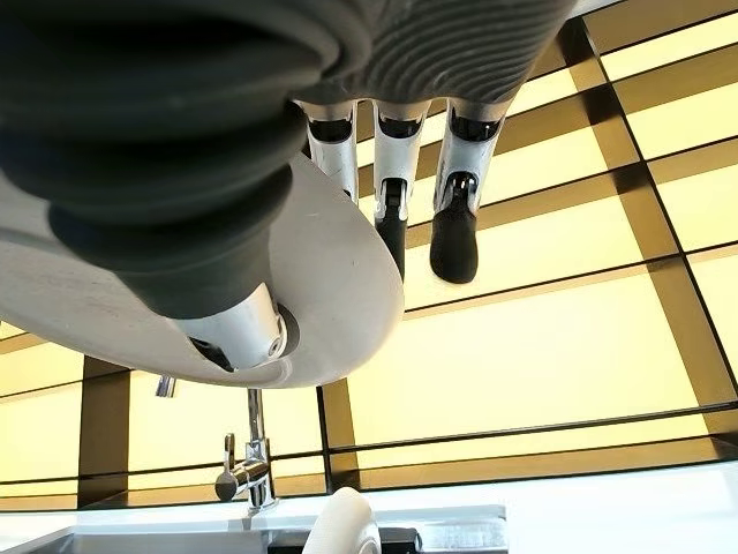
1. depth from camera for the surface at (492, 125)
I'd estimate 12.6 cm.
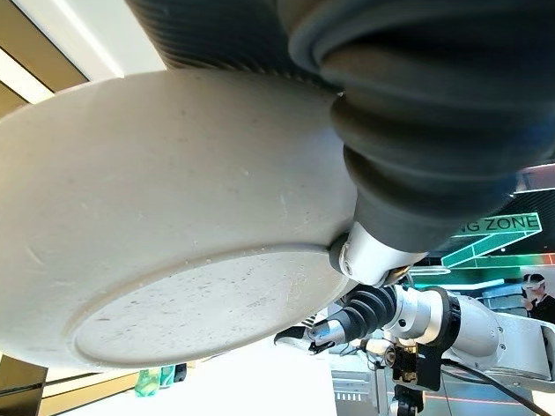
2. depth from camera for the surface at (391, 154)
I'd estimate 6.4 cm.
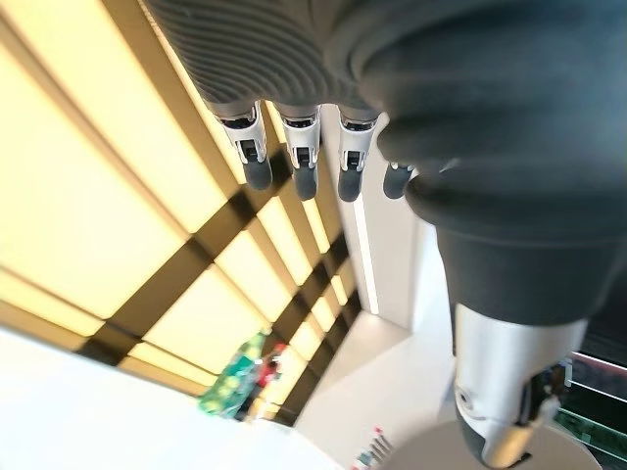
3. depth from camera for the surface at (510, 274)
I'd estimate 6.7 cm.
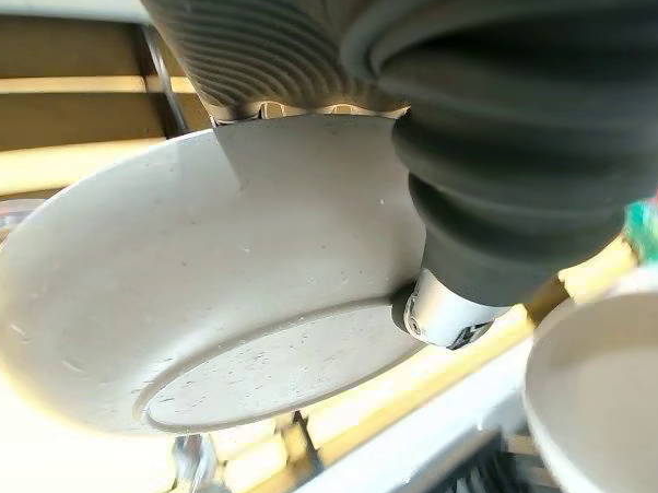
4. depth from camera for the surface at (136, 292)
I'd estimate 8.8 cm.
